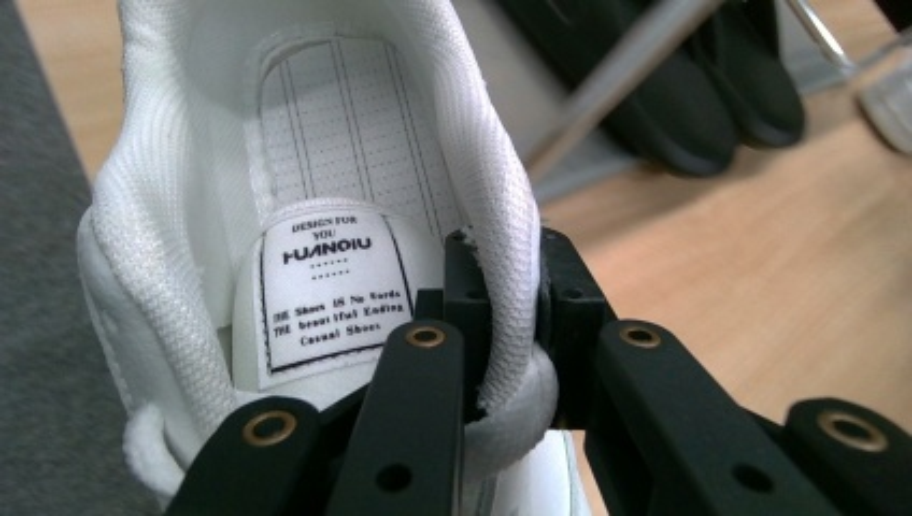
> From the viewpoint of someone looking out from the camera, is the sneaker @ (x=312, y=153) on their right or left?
left
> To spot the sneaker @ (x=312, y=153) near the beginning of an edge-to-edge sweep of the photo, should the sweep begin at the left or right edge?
left
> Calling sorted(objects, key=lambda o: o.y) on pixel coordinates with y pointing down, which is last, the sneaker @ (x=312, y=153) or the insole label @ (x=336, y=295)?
the insole label
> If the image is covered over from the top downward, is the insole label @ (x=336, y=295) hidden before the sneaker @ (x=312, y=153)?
no
